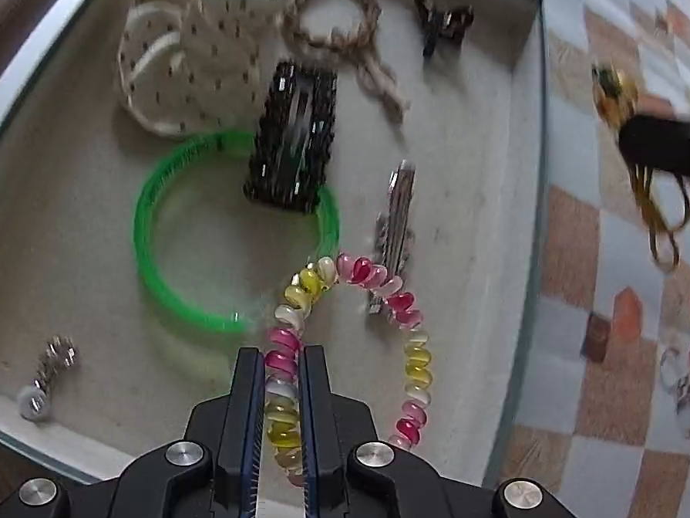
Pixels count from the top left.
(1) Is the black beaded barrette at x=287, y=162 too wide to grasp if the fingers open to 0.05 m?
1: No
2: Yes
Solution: 1: No
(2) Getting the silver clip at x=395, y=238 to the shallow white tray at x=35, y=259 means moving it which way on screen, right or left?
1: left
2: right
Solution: 1: left
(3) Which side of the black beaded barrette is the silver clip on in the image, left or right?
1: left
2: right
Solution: 2: right
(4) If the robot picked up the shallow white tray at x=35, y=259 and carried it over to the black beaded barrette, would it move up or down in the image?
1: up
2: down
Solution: 1: up
